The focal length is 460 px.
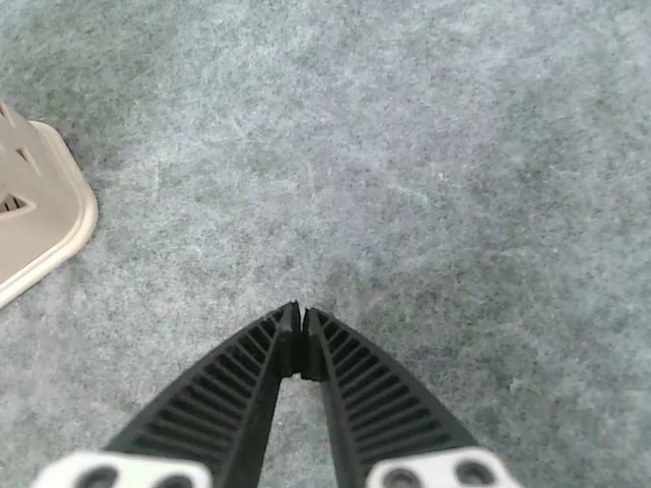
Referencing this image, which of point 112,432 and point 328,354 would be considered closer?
point 328,354

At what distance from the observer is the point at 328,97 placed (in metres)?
0.179

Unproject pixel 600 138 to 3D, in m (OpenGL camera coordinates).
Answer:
(0.090, 0.036, -0.155)

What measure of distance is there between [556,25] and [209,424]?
0.590 ft

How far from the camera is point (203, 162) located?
0.586ft

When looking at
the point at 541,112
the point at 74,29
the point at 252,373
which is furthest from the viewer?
the point at 74,29

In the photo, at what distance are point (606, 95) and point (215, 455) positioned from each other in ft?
0.545

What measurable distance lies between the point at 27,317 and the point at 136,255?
0.151 ft

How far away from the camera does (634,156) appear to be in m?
0.152

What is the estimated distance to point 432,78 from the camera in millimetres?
174

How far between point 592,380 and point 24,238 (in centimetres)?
18.5

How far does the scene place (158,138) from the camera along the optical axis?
0.608ft

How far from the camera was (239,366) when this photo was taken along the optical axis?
0.103 m

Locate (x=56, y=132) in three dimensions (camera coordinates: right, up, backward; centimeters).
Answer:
(-11.1, 4.5, -18.4)

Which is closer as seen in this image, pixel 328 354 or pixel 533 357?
pixel 328 354

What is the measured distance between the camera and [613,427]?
12.8 centimetres

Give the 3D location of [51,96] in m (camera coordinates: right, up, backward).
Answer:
(-0.124, 0.065, -0.201)

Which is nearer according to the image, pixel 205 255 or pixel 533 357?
pixel 533 357

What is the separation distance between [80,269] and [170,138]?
0.061 meters

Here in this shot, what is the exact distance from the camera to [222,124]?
0.600 ft

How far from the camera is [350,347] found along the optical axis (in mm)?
114

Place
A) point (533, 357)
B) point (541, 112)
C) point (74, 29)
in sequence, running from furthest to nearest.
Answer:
point (74, 29) → point (541, 112) → point (533, 357)

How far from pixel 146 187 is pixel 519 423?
15.3 cm
